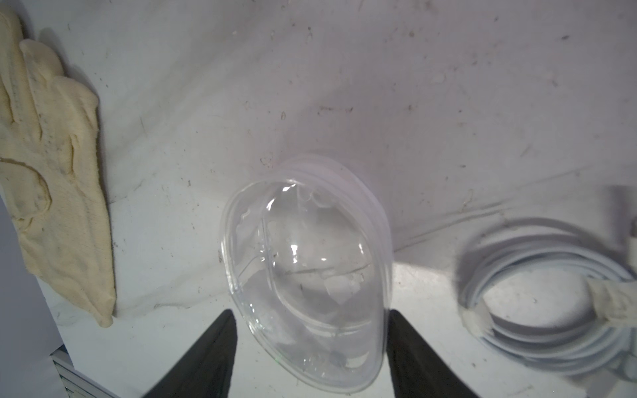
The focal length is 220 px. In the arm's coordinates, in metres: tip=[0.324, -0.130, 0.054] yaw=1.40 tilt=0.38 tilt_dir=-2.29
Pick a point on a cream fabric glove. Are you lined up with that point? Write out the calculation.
Cream fabric glove: pixel (51, 171)
Where the gripper would land: (329, 284)
Error right in the image ≈ -0.237 m
Error up in the image ≈ 0.044 m
Image right, in the arm's axes = (cos(yaw), sin(yaw)) = (cos(1.40), sin(1.40)) = (0.170, 0.985)
Image up, in the arm's axes = (-sin(yaw), cos(yaw)) = (-0.985, 0.170)
Move = error right × image right + error up × image up = -0.237 × (0.170, 0.985) + 0.044 × (-0.985, 0.170) = (-0.084, -0.226) m
Target = tip + move = (0.324, -0.130) + (-0.084, -0.226) = (0.240, -0.356) m
Distance to move = √((-0.084)² + (-0.226)²) = 0.241 m
Lined up (within 0.02 m)? 0.241 ≥ 0.02, so no
